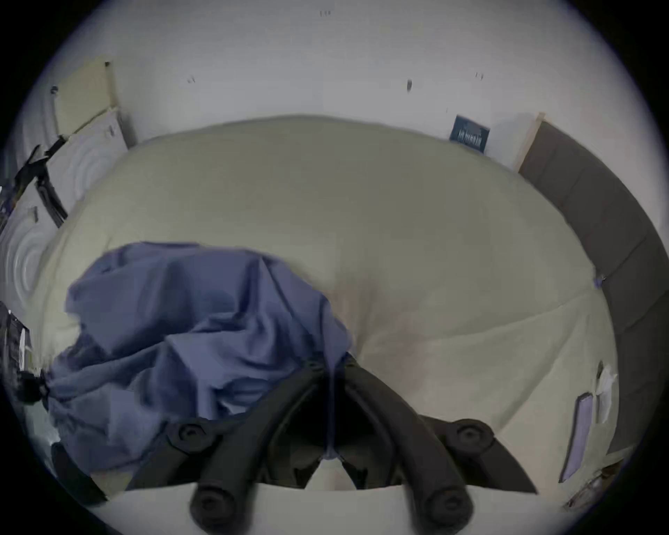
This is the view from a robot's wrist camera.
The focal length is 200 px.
Let me know the depth of the spot at pixel (186, 168). Use a full sentence. In camera coordinates, the spot at pixel (186, 168) has a depth of 35 cm.
Which has the lower depth value, the spot at pixel (243, 165) or the spot at pixel (447, 261)? Use a full sentence. From the camera's viewpoint, the closer of the spot at pixel (243, 165) and the spot at pixel (447, 261) is the spot at pixel (447, 261).
I need the depth offset of the spot at pixel (325, 122) relative to the spot at pixel (397, 290), please. Use a full sentence. The offset in depth of the spot at pixel (325, 122) relative to the spot at pixel (397, 290) is 38 cm.
Depth reading at the spot at pixel (326, 142)? Use a full sentence. The spot at pixel (326, 142) lies at roughly 43 cm from the camera.
How far away from the viewer does the spot at pixel (232, 303) sit? Use a full sentence. From where the picture was taken, the spot at pixel (232, 303) is about 18 cm away.
The spot at pixel (325, 122) to the spot at pixel (447, 261), how far? Use a full sentence. Measured point to point, the spot at pixel (325, 122) and the spot at pixel (447, 261) are 64 cm apart.
